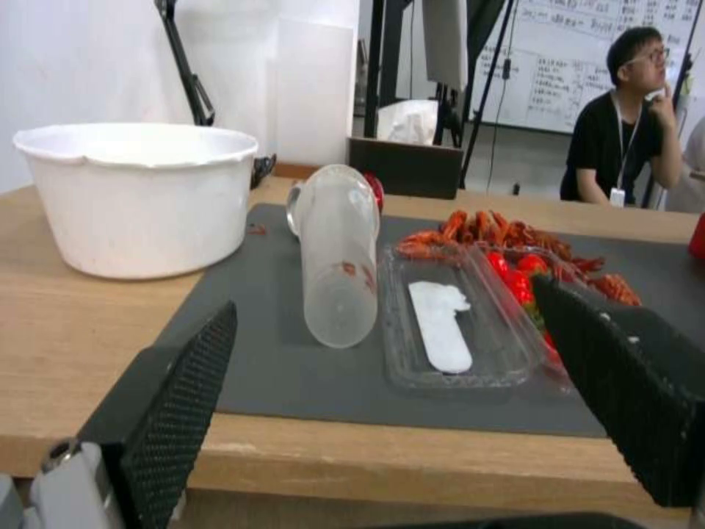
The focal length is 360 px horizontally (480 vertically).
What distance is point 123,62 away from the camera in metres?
0.751

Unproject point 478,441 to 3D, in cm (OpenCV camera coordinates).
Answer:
(8.0, 8.2, 22.3)

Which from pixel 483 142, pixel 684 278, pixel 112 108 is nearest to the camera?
pixel 684 278

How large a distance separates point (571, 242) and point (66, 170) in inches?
26.21

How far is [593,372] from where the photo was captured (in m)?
0.091

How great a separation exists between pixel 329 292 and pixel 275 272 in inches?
5.44

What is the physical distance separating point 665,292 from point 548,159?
2.725 metres

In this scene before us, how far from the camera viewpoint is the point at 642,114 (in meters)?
1.743

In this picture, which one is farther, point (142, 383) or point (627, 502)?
point (627, 502)

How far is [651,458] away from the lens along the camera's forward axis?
74mm

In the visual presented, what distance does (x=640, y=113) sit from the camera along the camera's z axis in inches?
68.63

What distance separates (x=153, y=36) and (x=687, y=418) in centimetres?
90.9

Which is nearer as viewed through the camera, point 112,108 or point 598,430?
point 598,430

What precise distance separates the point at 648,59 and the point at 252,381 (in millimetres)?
2130

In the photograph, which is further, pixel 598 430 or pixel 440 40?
pixel 440 40

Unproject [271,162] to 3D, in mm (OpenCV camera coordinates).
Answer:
(-171, -170, 764)

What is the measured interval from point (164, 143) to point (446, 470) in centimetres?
47.8

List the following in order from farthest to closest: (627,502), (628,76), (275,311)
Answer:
(628,76), (275,311), (627,502)

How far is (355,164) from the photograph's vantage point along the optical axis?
0.708m

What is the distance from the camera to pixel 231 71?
764mm

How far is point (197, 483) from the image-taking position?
0.678 feet

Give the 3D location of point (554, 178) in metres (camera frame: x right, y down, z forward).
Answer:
(1.634, -0.542, 2.846)

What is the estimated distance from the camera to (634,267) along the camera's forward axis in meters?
0.509
